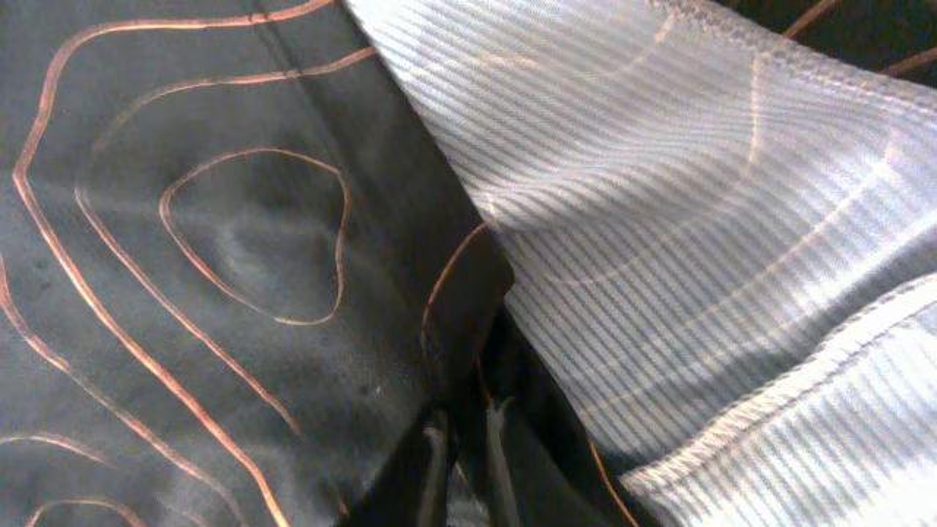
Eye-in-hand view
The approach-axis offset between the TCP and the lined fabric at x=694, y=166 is 1.4 centimetres.
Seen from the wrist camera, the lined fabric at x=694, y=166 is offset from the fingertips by 4.2 centimetres to the right.
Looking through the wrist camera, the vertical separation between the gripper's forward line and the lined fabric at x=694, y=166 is 5.1 centimetres up.
